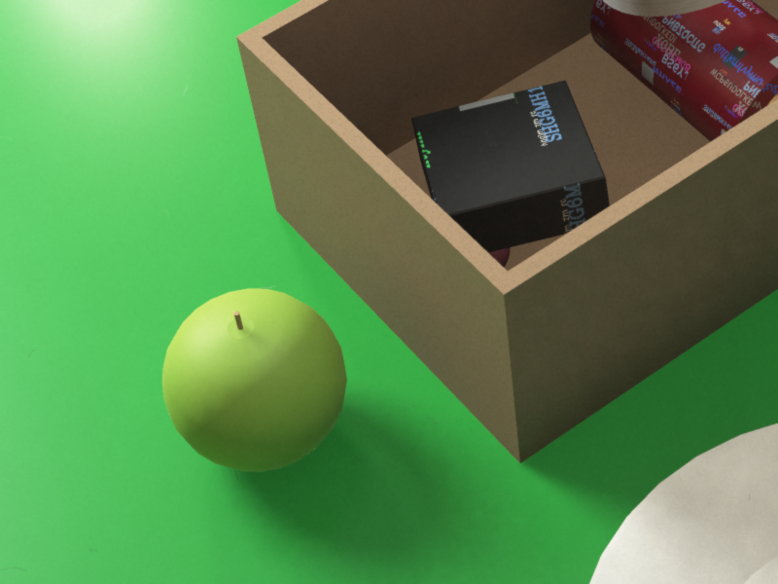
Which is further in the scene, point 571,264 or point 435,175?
point 435,175

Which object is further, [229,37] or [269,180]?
[229,37]

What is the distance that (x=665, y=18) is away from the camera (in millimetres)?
901

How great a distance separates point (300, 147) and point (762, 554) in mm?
277

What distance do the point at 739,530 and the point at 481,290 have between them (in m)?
0.153

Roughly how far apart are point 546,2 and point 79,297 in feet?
0.922

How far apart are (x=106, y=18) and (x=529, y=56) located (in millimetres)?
246

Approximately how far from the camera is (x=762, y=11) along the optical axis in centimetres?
90.1

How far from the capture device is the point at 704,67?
0.885 meters

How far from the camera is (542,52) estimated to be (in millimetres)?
992

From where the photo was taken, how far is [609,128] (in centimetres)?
96.2

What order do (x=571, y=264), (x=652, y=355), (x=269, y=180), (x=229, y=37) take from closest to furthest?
(x=571, y=264), (x=652, y=355), (x=269, y=180), (x=229, y=37)

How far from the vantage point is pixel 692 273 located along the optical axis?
0.831 metres

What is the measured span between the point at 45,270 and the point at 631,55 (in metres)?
0.310

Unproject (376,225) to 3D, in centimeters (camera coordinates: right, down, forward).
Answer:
(-0.5, -3.0, 83.6)

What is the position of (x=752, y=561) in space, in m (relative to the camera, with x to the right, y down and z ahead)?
(0.153, 0.113, 0.792)

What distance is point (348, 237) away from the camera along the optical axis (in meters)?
0.879

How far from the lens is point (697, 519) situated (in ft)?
2.623

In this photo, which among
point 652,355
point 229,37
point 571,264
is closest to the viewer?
point 571,264

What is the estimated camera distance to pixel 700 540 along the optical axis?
79.5 cm

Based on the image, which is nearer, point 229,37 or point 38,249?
point 38,249

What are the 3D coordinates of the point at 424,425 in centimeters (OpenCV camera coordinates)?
(1.6, 6.1, 86.1)

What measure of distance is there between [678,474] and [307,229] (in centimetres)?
22.9
